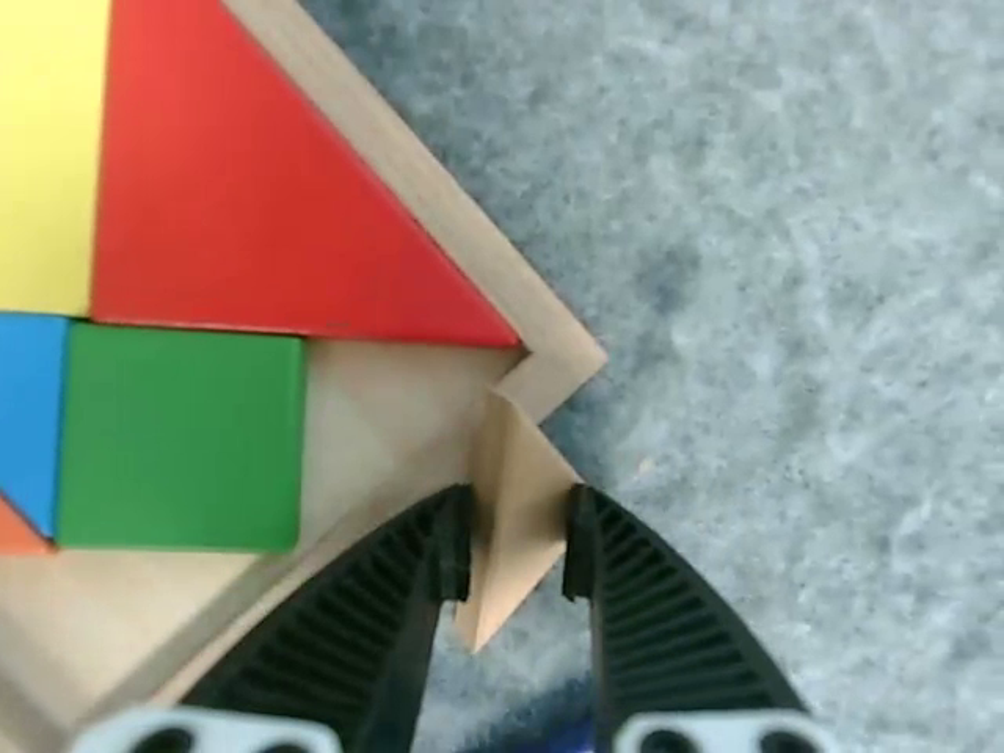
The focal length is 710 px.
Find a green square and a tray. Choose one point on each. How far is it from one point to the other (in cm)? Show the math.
Green square: pixel (181, 433), depth ≈ 11.2 cm
Tray: pixel (410, 174), depth ≈ 11.9 cm
Offset across the image ≈ 5.5 cm
Depth offset = 11.9 - 11.2 = 0.7 cm
Straight-line distance = √(offset across the image² + depth offset²) = √(5.5² + 0.7²) = 5.5 cm
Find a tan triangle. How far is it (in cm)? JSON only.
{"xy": [512, 455], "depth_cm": 11.3}
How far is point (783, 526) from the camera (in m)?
0.135
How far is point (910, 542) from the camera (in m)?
0.138
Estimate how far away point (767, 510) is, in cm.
13.4
